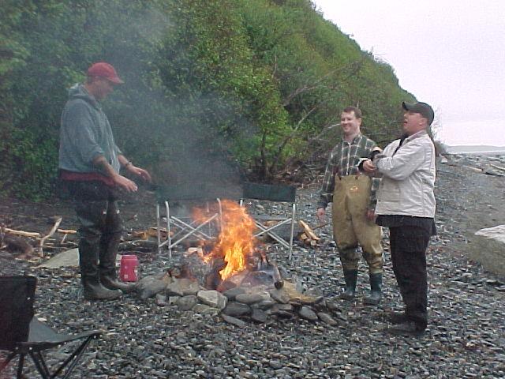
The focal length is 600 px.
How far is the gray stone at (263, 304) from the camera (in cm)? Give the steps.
Edge pixels: (251, 307), (273, 300)
True size ≈ 21.3 cm
Size in pixels = √((273 - 251)² + (307 - 300)²) = 23 px
Depth = focal length × true size / size in pixels = 600 × 21.3 / 23 = 555.7 cm
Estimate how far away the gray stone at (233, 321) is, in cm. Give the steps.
Edge pixels: (221, 316), (246, 325)
True size ≈ 23.4 cm
Size in pixels = √((246 - 221)² + (325 - 316)²) = 27 px
Depth = focal length × true size / size in pixels = 600 × 23.4 / 27 = 520.0 cm
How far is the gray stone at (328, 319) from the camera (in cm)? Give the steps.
Edge pixels: (317, 313), (337, 324)
True size ≈ 21.2 cm
Size in pixels = √((337 - 317)² + (324 - 313)²) = 23 px
Depth = focal length × true size / size in pixels = 600 × 21.2 / 23 = 553.0 cm
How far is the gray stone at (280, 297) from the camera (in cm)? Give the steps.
Edge pixels: (270, 294), (289, 298)
True size ≈ 18.4 cm
Size in pixels = √((289 - 270)² + (298 - 294)²) = 19 px
Depth = focal length × true size / size in pixels = 600 × 18.4 / 19 = 581.1 cm
